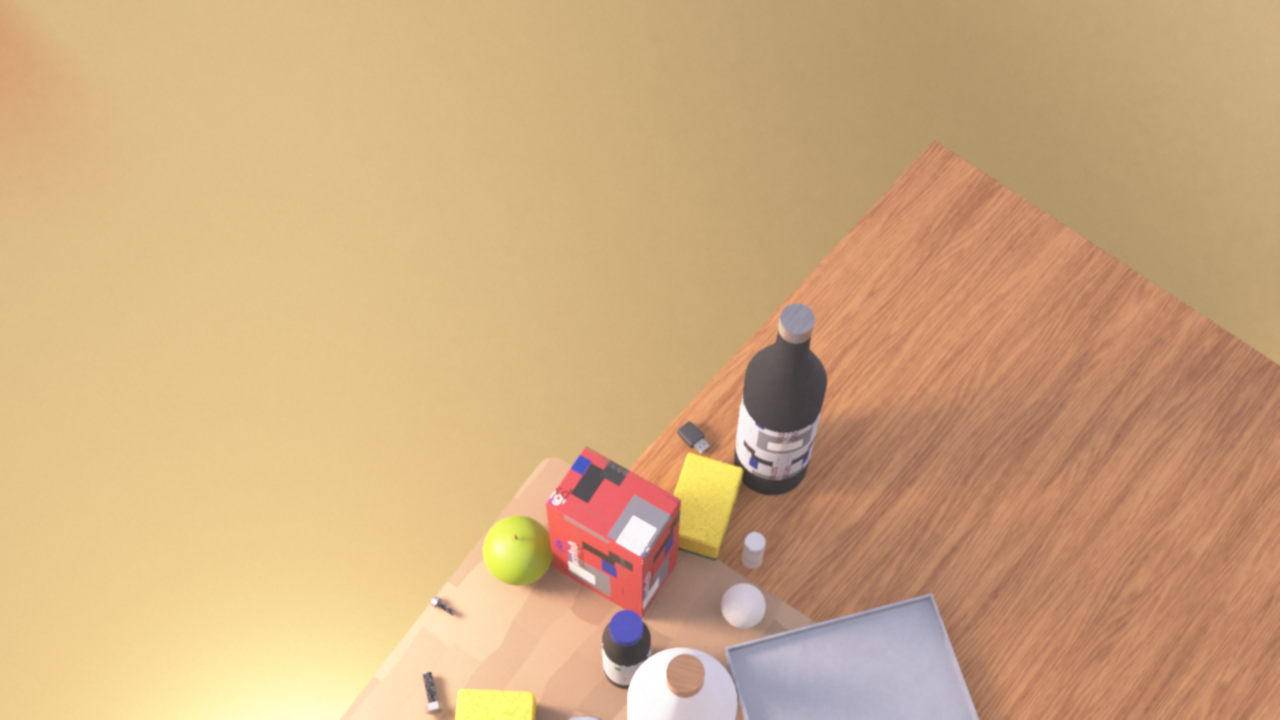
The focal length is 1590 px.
Query: dist the plug located at (693, 437) to the sponge located at (706, 504)? Measure in metres. A rough figure will do. Return JSON.
Result: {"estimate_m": 0.1}
Query: How far into the scene is the bottle located at (625, 647), counting from the camera? Measure in metres. A rough figure will do. Return JSON.
Result: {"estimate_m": 1.4}
Query: Would you say pixel (513, 230) sits under 2 m away from the camera? Return JSON.
Result: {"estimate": false}
Query: Which is farther out, the sponge located at (706, 504) or pixel (945, 7)? Return JSON.
Result: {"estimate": "pixel (945, 7)"}
